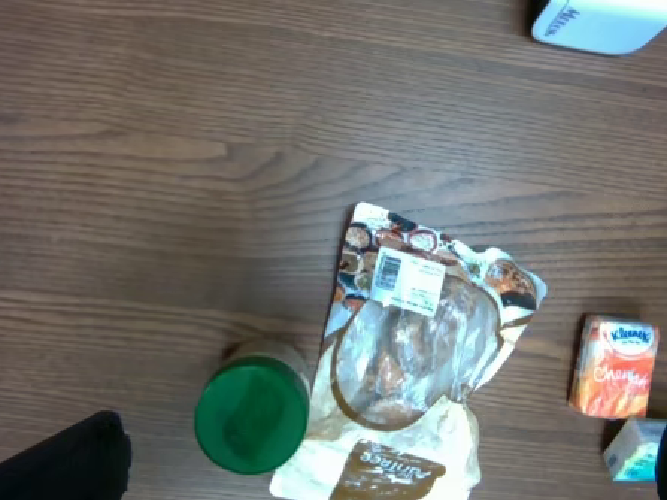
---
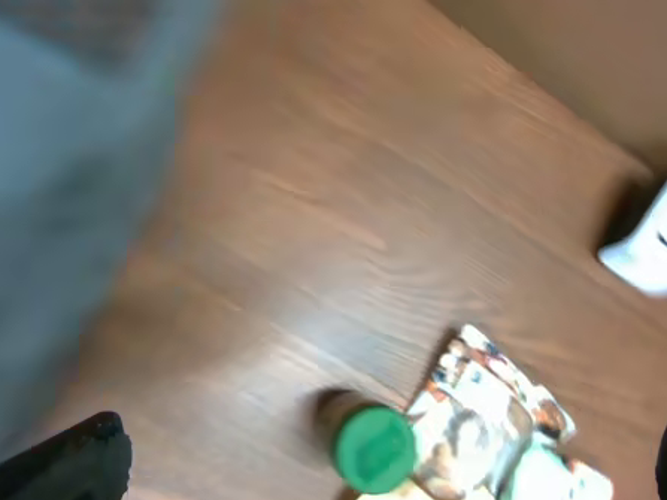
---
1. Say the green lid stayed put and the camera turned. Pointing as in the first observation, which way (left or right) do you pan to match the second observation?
left
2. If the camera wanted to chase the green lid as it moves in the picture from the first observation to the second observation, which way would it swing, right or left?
right
